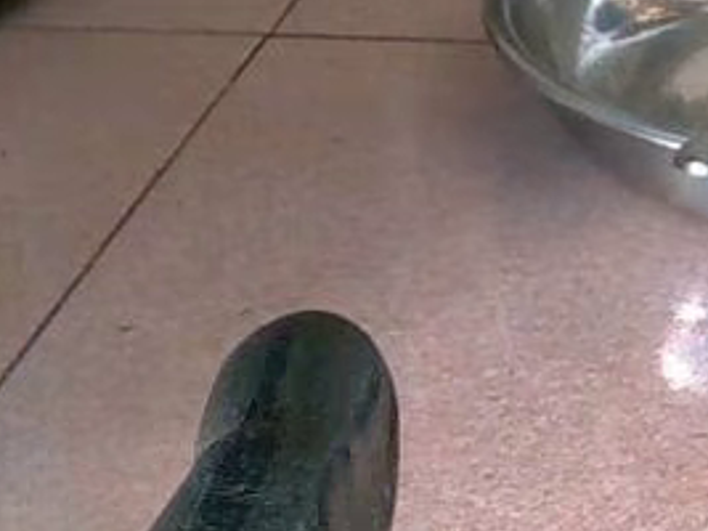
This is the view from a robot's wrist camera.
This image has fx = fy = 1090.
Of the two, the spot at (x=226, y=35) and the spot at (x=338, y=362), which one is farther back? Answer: I'd go with the spot at (x=226, y=35).
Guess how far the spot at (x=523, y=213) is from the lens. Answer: It's about 0.233 m away.
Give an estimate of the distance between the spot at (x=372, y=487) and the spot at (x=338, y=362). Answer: Straight line: 0.011 m.
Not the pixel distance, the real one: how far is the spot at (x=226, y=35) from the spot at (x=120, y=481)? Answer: Best guess: 0.171 m.
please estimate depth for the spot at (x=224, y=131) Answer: It's 0.275 m away.
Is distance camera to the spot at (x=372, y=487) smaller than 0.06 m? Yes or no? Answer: No.
